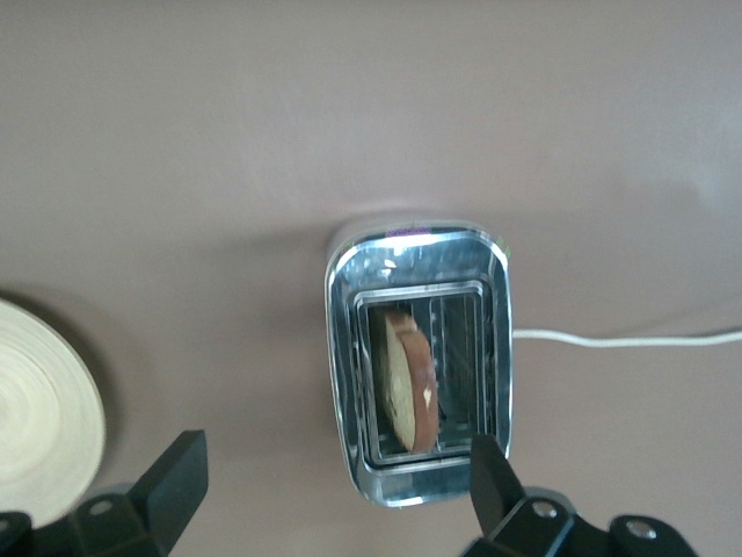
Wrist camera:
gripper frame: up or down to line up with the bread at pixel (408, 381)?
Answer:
Down
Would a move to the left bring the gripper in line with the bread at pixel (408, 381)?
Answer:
No
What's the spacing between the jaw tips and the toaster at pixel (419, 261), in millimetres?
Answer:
217 millimetres
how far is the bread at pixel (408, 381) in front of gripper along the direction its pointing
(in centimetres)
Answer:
16.8 centimetres
